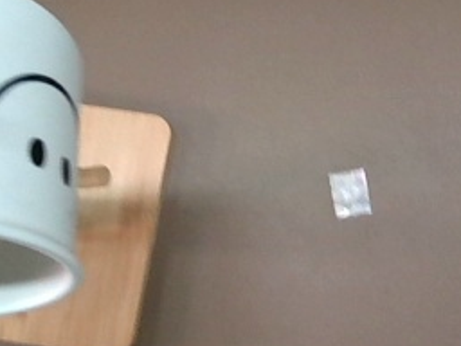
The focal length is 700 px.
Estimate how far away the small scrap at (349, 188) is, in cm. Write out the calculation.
True size ≈ 3.0 cm
Endpoints: (346, 172), (354, 216)
Size in pixels = sqrt((354 - 346)^2 + (216 - 172)^2) = 45 px
Depth = focal length * true size / size in pixels = 700 * 3.0 / 45 = 46.7 cm
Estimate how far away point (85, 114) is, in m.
0.470
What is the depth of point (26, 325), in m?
0.443
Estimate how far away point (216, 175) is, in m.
0.472
